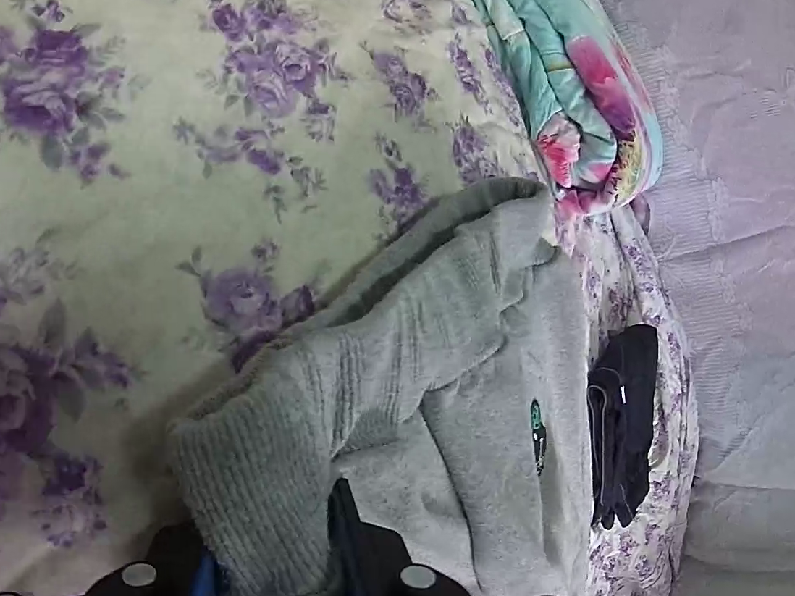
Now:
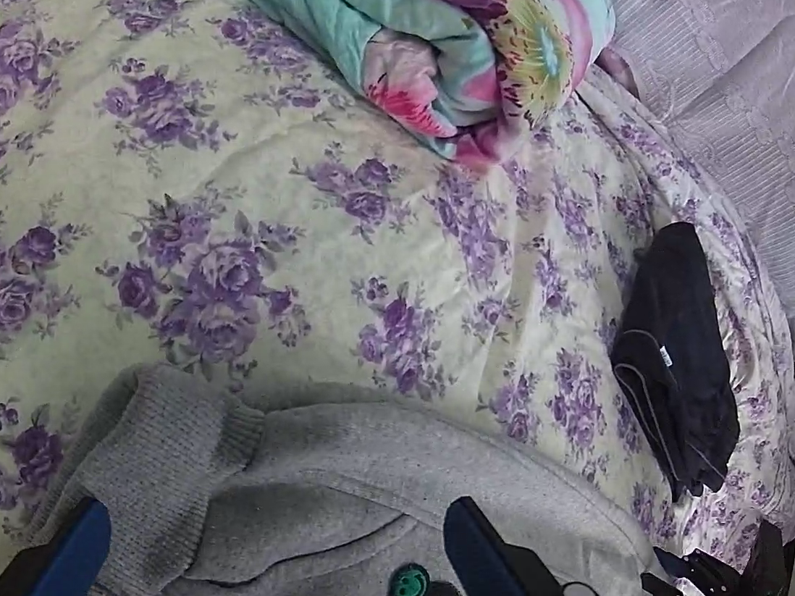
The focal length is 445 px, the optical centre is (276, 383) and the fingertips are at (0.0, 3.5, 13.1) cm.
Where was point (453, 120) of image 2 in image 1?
[572, 179]
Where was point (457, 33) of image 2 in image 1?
[603, 137]
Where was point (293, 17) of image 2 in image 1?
[514, 71]
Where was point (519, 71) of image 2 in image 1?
[624, 172]
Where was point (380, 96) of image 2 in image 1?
[547, 144]
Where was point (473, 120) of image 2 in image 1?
[582, 185]
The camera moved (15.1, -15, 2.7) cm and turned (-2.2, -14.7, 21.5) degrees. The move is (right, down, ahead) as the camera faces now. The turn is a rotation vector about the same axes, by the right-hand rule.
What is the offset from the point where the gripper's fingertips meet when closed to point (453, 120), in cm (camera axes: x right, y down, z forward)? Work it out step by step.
In image 1: (572, 179)
Lens distortion: too large to triangulate
Depth by eye ≈ 20.4 cm
Right of the camera ≈ 10.0 cm
Down from the camera ≈ -14.8 cm
From the fingertips = (right, down, depth) - fingertips = (10.0, -14.8, 20.4) - (0.0, 3.5, 13.1) = (10.0, -18.3, 7.3) cm
Between the fingers? no
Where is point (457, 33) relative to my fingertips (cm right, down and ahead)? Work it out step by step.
In image 1: (603, 137)
Lens distortion: too large to triangulate
Depth by eye ≈ 15.9 cm
Right of the camera ≈ 9.2 cm
Down from the camera ≈ -17.7 cm
From the fingertips = (right, down, depth) - fingertips = (9.2, -17.7, 15.9) - (0.0, 3.5, 13.1) = (9.2, -21.2, 2.8) cm
Between the fingers? no
